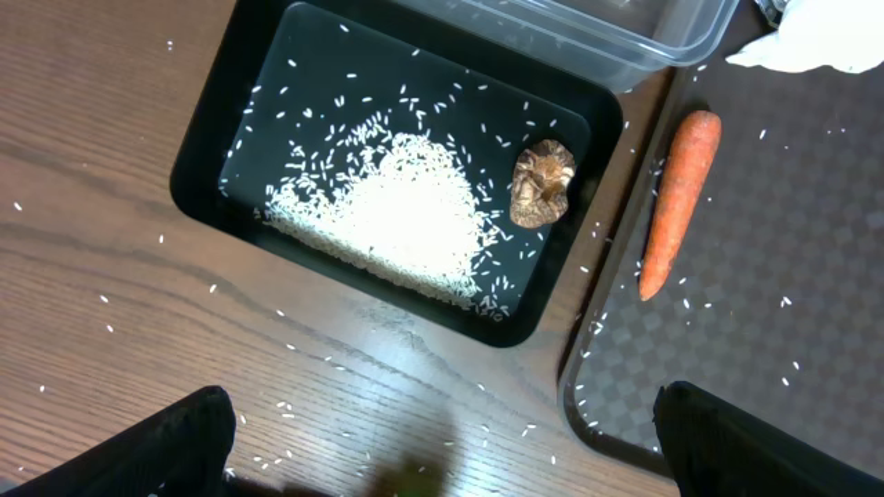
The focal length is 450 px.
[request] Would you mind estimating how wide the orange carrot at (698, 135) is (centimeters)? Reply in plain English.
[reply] About 2.5 cm across.
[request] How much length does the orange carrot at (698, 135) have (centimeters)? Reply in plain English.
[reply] Best guess, 13.4 cm.
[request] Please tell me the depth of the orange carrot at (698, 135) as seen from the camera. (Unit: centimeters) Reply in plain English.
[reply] Maybe 30.1 cm.
